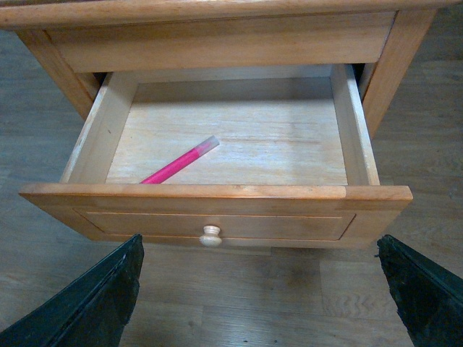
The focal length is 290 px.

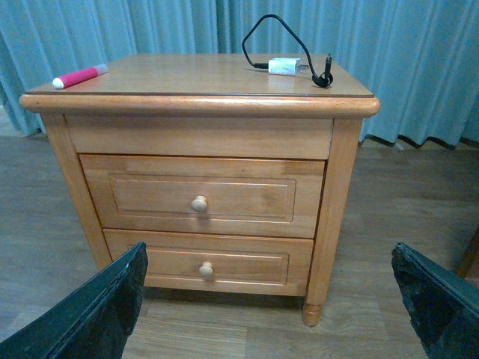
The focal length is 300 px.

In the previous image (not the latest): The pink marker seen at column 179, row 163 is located thirty-one centimetres from the end effector's fingertips.
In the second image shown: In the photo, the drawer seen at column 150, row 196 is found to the left of the gripper.
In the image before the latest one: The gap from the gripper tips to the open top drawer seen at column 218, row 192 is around sixteen centimetres.
